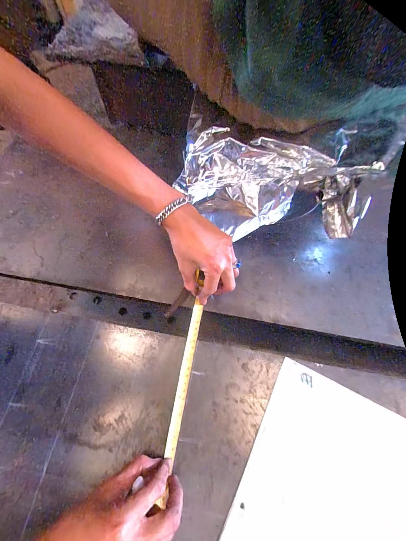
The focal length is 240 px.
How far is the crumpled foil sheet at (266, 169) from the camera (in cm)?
35.9
